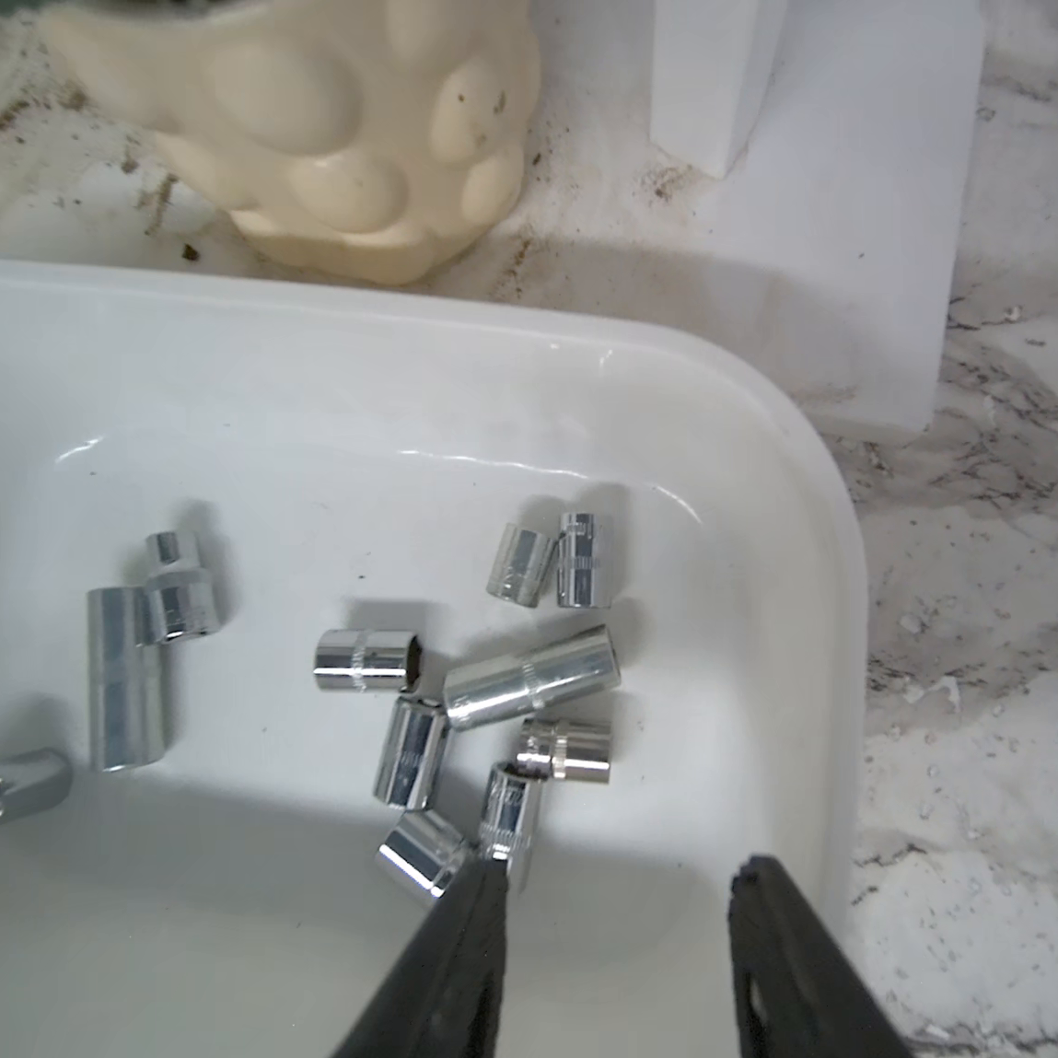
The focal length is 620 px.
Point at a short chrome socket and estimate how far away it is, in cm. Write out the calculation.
Location: (362, 657)
Edge pixels: (315, 658), (420, 662)
Size in pixels = sqrt((420 - 315)**2 + (662 - 658)**2) = 105 px
True size ~ 2.9 cm
Distance = focal length * true size / size in pixels = 620 * 2.9 / 105 = 17.1 cm
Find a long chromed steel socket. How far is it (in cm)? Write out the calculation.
Location: (516, 684)
Edge pixels: (446, 704), (614, 655)
Size in pixels = sqrt((614 - 446)**2 + (704 - 655)**2) = 175 px
True size ~ 4.7 cm
Distance = focal length * true size / size in pixels = 620 * 4.7 / 175 = 16.7 cm
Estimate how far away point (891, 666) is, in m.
0.181
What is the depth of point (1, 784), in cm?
16.8
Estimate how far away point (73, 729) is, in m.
0.187
